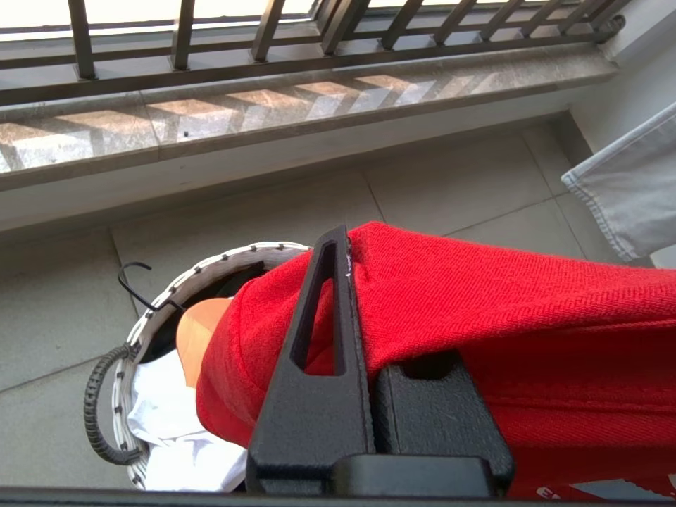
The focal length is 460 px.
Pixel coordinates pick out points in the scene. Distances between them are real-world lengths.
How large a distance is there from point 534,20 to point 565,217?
61.6 cm

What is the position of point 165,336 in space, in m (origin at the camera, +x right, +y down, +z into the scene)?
(-0.214, 0.103, 0.554)

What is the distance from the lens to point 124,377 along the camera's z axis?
50.2 cm

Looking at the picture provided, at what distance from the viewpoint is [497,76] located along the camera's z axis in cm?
99.8

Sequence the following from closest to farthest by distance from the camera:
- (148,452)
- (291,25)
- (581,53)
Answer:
(148,452), (291,25), (581,53)

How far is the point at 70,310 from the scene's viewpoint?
75.1 cm

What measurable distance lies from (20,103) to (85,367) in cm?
42.2

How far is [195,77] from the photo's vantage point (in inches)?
25.62

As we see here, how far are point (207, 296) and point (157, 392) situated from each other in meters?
0.132

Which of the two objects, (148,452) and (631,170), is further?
(631,170)

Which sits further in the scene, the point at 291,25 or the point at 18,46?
the point at 291,25

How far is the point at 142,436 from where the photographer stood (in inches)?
19.65

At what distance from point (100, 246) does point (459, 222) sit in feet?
2.812

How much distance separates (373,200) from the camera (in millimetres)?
1117

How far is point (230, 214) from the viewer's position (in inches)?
36.73

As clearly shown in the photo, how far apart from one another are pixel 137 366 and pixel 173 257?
0.360 meters

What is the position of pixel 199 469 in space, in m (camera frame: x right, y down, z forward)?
(-0.152, 0.237, 0.490)

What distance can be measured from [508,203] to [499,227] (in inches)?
3.26

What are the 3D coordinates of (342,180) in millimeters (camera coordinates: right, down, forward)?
(9, -174, 1094)

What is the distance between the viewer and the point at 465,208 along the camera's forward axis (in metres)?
1.239

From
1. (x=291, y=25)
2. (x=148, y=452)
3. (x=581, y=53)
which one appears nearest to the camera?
(x=148, y=452)

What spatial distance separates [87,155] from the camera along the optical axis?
22.66 inches

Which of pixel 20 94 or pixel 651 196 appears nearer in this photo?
pixel 20 94
